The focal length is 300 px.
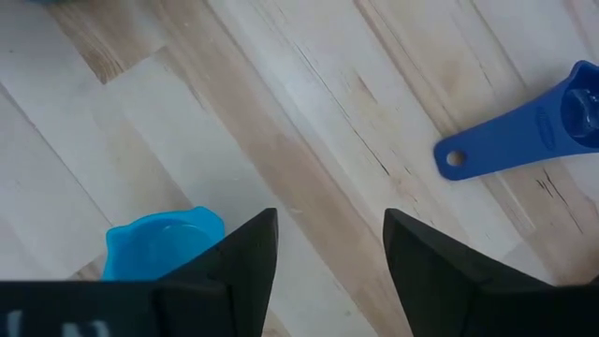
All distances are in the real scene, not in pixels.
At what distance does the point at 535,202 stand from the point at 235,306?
220 mm

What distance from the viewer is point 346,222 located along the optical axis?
0.617ft

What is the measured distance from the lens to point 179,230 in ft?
0.481

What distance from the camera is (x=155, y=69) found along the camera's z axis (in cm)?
17.4

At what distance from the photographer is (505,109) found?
0.203 m

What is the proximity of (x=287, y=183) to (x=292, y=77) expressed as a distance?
6.5cm

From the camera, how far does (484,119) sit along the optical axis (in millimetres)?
201

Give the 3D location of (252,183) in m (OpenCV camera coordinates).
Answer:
(-0.030, 0.007, 0.181)

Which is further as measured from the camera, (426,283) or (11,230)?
(11,230)

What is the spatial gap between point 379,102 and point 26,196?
212mm

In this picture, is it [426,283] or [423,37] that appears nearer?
[426,283]

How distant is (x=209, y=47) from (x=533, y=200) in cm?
23.1

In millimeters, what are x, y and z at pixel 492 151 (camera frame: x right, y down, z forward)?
(111, -12, 177)

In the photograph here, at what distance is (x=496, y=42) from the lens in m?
0.205

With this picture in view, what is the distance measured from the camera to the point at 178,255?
0.147m

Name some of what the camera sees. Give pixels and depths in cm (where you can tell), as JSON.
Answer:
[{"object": "dark blue cup", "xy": [524, 140]}, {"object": "light blue cup", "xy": [161, 245], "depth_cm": 14.6}]

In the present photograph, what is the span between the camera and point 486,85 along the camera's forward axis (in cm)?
20.3

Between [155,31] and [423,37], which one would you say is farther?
[423,37]
